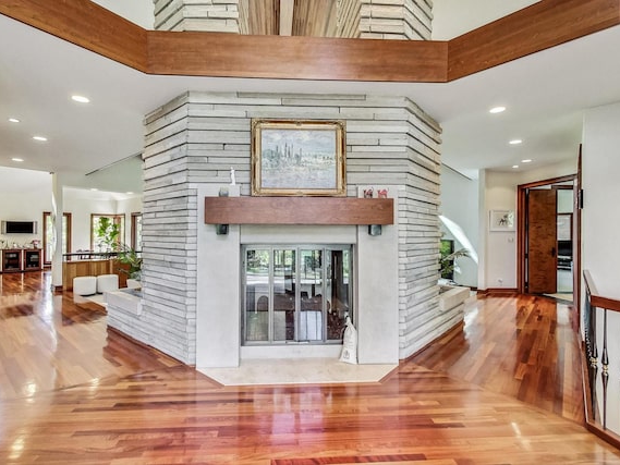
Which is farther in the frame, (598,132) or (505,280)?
(505,280)

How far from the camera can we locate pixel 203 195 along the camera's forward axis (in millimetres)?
3349

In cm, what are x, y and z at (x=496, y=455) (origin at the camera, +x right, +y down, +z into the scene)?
(109, 131, 213)

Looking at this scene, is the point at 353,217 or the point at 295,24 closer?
the point at 353,217

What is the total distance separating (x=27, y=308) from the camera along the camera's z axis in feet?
18.3

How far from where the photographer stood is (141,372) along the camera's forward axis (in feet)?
10.3

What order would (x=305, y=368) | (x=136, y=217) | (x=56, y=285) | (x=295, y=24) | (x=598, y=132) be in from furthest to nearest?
(x=136, y=217) → (x=56, y=285) → (x=295, y=24) → (x=598, y=132) → (x=305, y=368)

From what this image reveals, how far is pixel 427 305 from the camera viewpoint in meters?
4.08

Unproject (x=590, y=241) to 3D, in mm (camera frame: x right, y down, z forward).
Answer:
(3036, 94, 4005)

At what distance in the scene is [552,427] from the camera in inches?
96.1

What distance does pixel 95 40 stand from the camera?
2.59 metres

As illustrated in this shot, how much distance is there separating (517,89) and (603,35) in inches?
34.4

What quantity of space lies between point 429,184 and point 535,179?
174 inches

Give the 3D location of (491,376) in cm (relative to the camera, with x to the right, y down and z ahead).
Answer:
(163, 129, 326)

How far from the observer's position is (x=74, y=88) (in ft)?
10.8

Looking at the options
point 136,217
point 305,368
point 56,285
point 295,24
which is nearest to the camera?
point 305,368

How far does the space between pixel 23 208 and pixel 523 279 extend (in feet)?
46.6

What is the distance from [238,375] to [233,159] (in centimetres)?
199

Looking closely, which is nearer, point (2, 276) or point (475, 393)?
point (475, 393)

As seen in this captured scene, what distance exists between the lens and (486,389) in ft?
9.83

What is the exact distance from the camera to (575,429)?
242 centimetres

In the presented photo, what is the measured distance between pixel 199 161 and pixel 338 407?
2460 millimetres

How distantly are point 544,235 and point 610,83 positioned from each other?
192 inches
